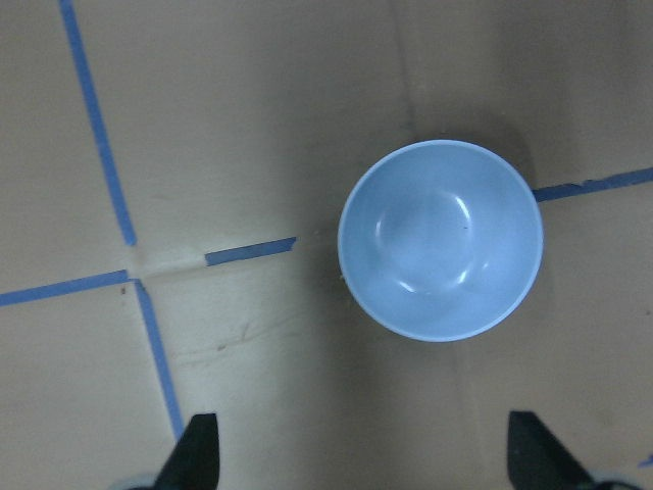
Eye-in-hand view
<question>Not the length, the width: how wide is the blue bowl? Tell me briefly.</question>
<answer>13.7 cm</answer>
